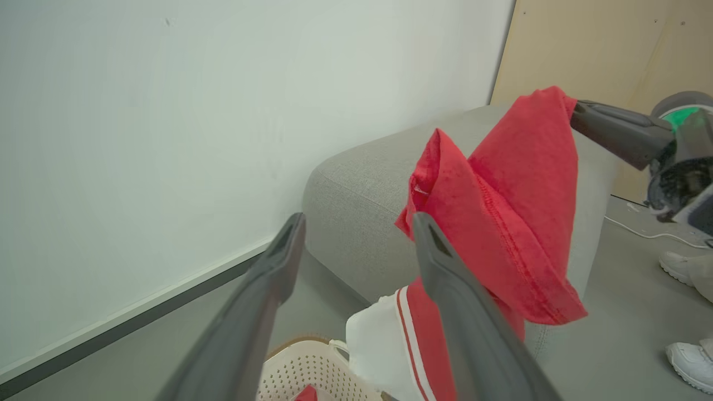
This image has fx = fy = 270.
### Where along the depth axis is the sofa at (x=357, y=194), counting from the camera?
Maybe 53.1 centimetres.

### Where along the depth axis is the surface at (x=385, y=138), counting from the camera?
Maybe 74.4 centimetres.

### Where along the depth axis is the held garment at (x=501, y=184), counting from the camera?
Maybe 19.8 centimetres.

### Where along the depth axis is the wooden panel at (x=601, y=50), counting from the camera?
Maybe 96.2 centimetres.

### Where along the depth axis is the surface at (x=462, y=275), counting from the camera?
Maybe 8.5 centimetres.

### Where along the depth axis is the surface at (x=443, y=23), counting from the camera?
Maybe 93.5 centimetres.

